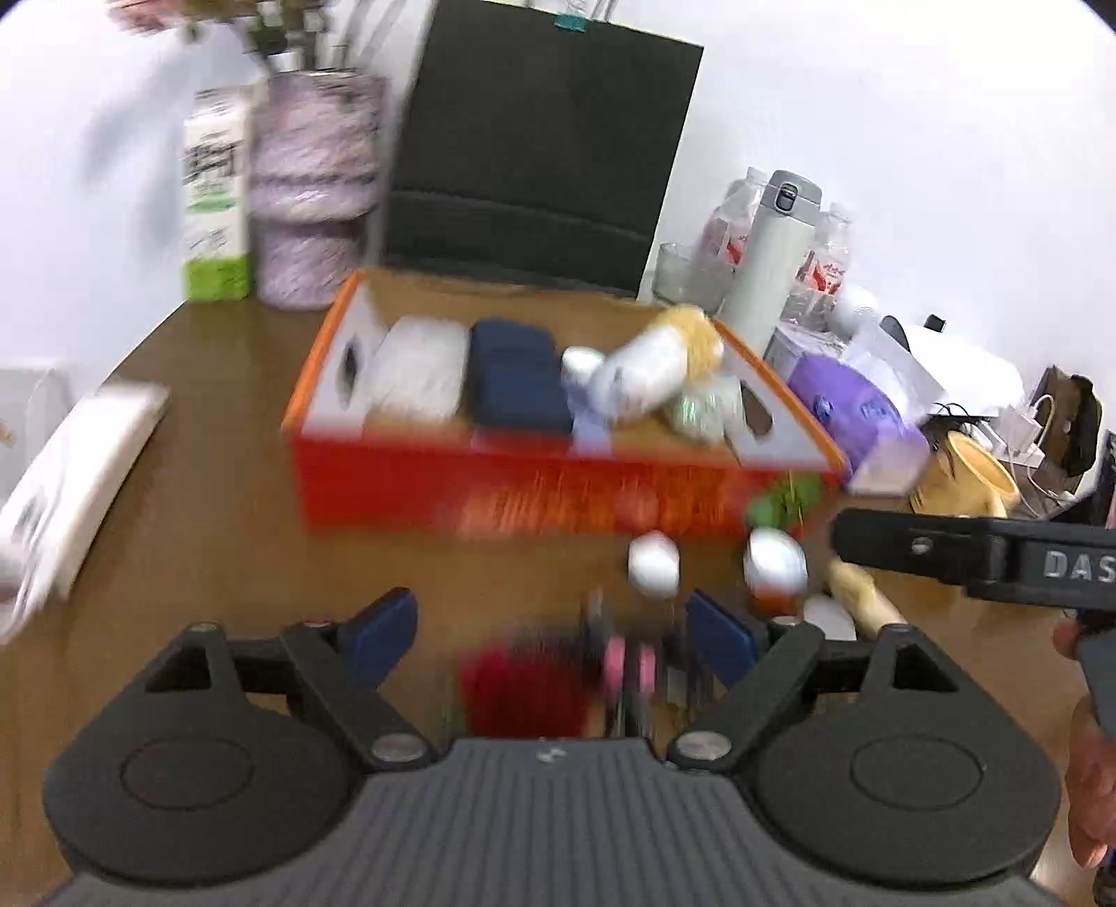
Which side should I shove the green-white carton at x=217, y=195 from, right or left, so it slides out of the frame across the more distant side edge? Left
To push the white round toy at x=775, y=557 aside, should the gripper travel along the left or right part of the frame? Right
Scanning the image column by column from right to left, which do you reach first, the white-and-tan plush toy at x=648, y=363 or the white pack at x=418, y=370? The white-and-tan plush toy
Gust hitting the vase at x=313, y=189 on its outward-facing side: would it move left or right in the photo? Right
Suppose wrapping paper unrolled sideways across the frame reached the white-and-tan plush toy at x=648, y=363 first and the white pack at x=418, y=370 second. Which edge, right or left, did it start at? Right
